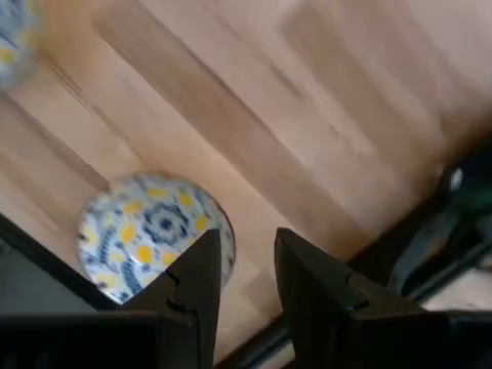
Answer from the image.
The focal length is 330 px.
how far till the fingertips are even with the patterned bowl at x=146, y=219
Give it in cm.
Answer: About 14.2 centimeters.
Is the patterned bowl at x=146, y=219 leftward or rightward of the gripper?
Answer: I'm going with left.
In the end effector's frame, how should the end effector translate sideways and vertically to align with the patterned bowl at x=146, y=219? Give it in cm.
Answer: It's 6.7 centimeters to the left and 6.3 centimeters down in the gripper's frame.
